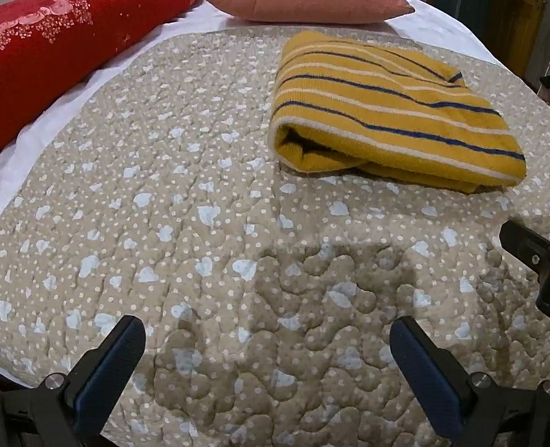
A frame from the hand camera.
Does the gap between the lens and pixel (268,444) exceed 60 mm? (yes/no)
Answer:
yes
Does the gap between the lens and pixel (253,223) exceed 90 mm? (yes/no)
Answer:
yes
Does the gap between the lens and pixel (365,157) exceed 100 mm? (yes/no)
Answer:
yes
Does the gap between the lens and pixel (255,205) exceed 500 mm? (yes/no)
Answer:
no
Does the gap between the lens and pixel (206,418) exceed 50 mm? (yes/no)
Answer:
yes
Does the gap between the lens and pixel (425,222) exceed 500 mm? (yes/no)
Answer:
no
